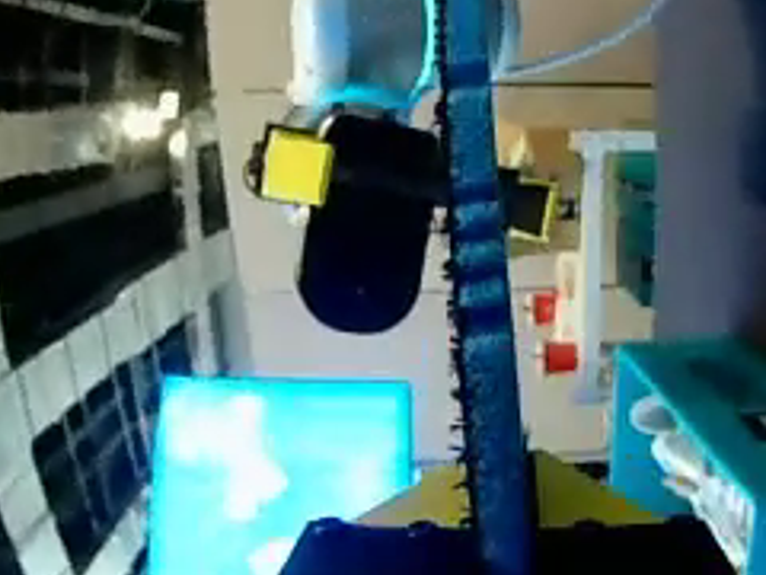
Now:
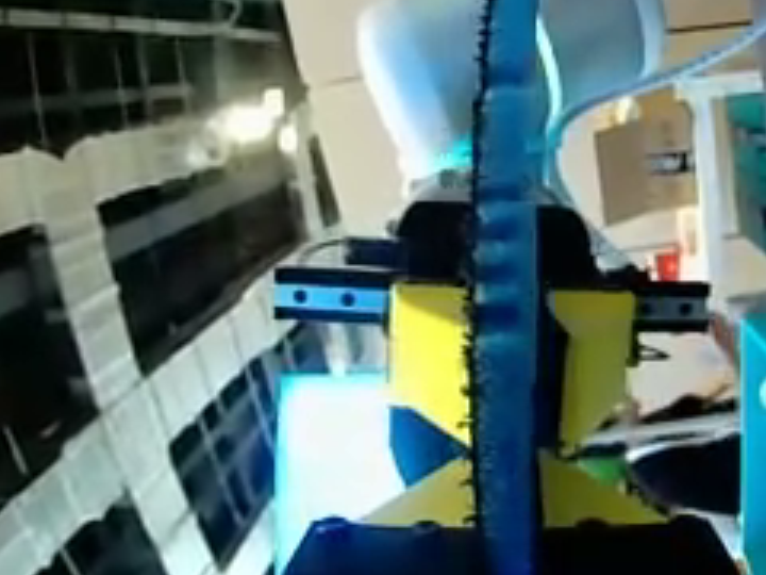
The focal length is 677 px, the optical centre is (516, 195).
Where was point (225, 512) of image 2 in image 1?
[83, 518]
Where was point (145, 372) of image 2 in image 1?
[14, 363]
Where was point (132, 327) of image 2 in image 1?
[5, 316]
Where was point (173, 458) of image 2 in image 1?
[36, 456]
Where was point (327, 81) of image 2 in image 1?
[234, 86]
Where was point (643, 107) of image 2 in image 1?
[536, 152]
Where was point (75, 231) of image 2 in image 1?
out of view
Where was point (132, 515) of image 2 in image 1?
out of view
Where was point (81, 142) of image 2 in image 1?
out of view
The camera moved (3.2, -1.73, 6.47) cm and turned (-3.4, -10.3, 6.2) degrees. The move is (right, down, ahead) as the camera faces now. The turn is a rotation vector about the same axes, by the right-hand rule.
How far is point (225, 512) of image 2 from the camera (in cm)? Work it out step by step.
Same point in image 1: (83, 518)
Lens distortion: too large to triangulate
Depth: about 589.7 cm
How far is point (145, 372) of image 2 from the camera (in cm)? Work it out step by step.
Same point in image 1: (14, 363)
Lens distortion: too large to triangulate
Depth: about 528.5 cm
